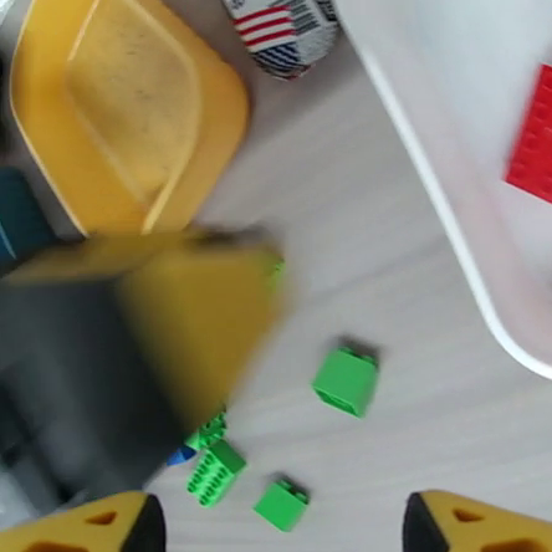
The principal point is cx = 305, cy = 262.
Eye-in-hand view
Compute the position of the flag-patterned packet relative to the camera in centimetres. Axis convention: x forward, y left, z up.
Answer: (28.3, 0.7, 14.7)
